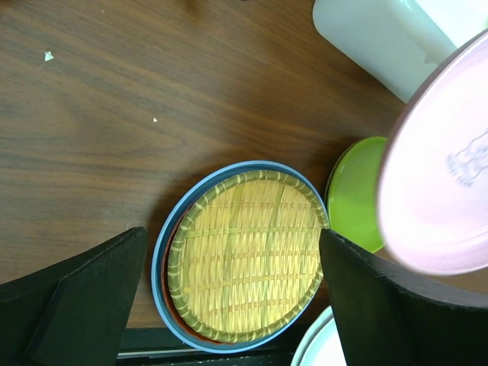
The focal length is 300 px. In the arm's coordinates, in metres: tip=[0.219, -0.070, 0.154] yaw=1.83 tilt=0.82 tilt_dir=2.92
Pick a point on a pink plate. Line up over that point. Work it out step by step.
Pink plate: pixel (432, 182)
Spot straight below the gripper: (168, 192)
Gap right in the picture ≈ 0.159 m
Gap up in the picture ≈ 0.018 m
Picture right, in the arm's axes = (cos(yaw), sin(yaw)) = (cos(1.83), sin(1.83)) = (-0.256, 0.967)
Picture up, in the arm's axes = (-sin(yaw), cos(yaw)) = (-0.967, -0.256)
Move = gap right × picture right + gap up × picture up = 0.159 × (-0.256, 0.967) + 0.018 × (-0.967, -0.256) = (-0.058, 0.149) m
Target = tip + move = (0.219, -0.070) + (-0.058, 0.149) = (0.161, 0.079) m
Length of the move = √((-0.058)² + 0.149²) = 0.160 m
Lined up before moving (within 0.02 m)? 0.160 ≥ 0.02, so no
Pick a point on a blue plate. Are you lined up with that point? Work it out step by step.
Blue plate: pixel (227, 171)
Spot straight below the gripper: (168, 192)
Gap right in the picture ≈ 0.048 m
Gap up in the picture ≈ 0.020 m
Picture right, in the arm's axes = (cos(yaw), sin(yaw)) = (cos(1.83), sin(1.83)) = (-0.256, 0.967)
Picture up, in the arm's axes = (-sin(yaw), cos(yaw)) = (-0.967, -0.256)
Move = gap right × picture right + gap up × picture up = 0.048 × (-0.256, 0.967) + 0.020 × (-0.967, -0.256) = (-0.032, 0.041) m
Target = tip + move = (0.219, -0.070) + (-0.032, 0.041) = (0.187, -0.029) m
Length of the move = √((-0.032)² + 0.041²) = 0.052 m
Lined up (within 0.02 m)? 0.052 ≥ 0.02, so no
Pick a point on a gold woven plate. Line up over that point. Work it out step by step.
Gold woven plate: pixel (245, 271)
Spot straight below the gripper: (168, 192)
Gap right in the picture ≈ 0.071 m
Gap up in the picture ≈ -0.083 m
Picture right, in the arm's axes = (cos(yaw), sin(yaw)) = (cos(1.83), sin(1.83)) = (-0.256, 0.967)
Picture up, in the arm's axes = (-sin(yaw), cos(yaw)) = (-0.967, -0.256)
Move = gap right × picture right + gap up × picture up = 0.071 × (-0.256, 0.967) + (-0.083) × (-0.967, -0.256) = (0.062, 0.090) m
Target = tip + move = (0.219, -0.070) + (0.062, 0.090) = (0.281, 0.020) m
Length of the move = √(0.062² + 0.090²) = 0.109 m
Lined up before moving (within 0.02 m)? 0.109 ≥ 0.02, so no
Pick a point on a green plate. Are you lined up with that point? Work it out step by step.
Green plate: pixel (351, 192)
Spot straight below the gripper: (168, 192)
Gap right in the picture ≈ 0.224 m
Gap up in the picture ≈ -0.014 m
Picture right, in the arm's axes = (cos(yaw), sin(yaw)) = (cos(1.83), sin(1.83)) = (-0.256, 0.967)
Picture up, in the arm's axes = (-sin(yaw), cos(yaw)) = (-0.967, -0.256)
Move = gap right × picture right + gap up × picture up = 0.224 × (-0.256, 0.967) + (-0.014) × (-0.967, -0.256) = (-0.044, 0.220) m
Target = tip + move = (0.219, -0.070) + (-0.044, 0.220) = (0.175, 0.150) m
Length of the move = √((-0.044)² + 0.220²) = 0.224 m
Lined up (within 0.02 m)? 0.224 ≥ 0.02, so no
